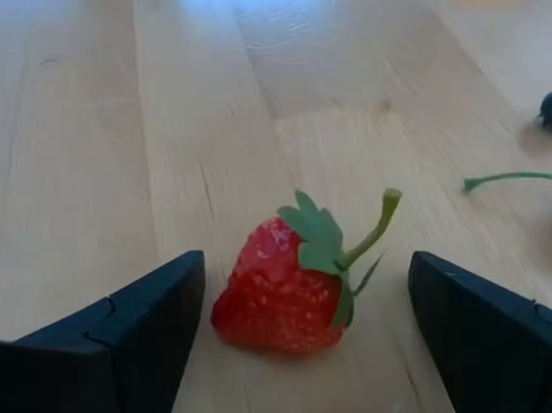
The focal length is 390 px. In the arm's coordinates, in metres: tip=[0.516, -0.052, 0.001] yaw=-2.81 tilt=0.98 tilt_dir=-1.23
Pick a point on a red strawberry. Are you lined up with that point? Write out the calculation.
Red strawberry: at (289, 290)
Going straight down, the gripper lands at: (310, 268)
Offset right in the image ≈ -0.006 m
Offset up in the image ≈ -0.013 m
Image right, in the arm's axes = (cos(yaw), sin(yaw)) = (cos(-2.81), sin(-2.81)) = (-0.946, -0.326)
Image up, in the arm's axes = (-sin(yaw), cos(yaw)) = (0.326, -0.946)
Move = offset right × image right + offset up × image up = -0.006 × (-0.946, -0.326) + (-0.013) × (0.326, -0.946) = (0.001, 0.014) m
Goal = tip + move = (0.516, -0.052) + (0.001, 0.014) = (0.517, -0.038) m
Length of the move = √(0.001² + 0.014²) = 0.014 m
Lined up (within 0.02 m)? 0.014 < 0.02, so yes
